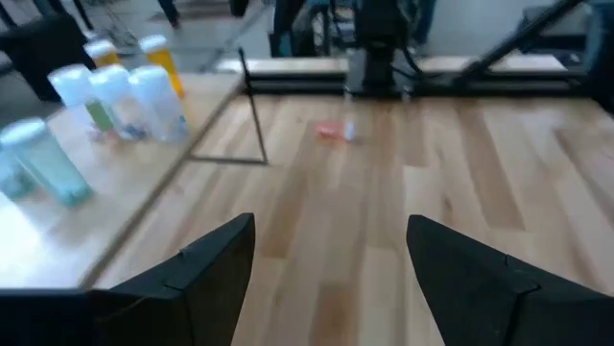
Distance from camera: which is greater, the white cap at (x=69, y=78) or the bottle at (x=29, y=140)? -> It would be the white cap.
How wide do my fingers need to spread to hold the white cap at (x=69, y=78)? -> About 1.2 inches, judging by the image.
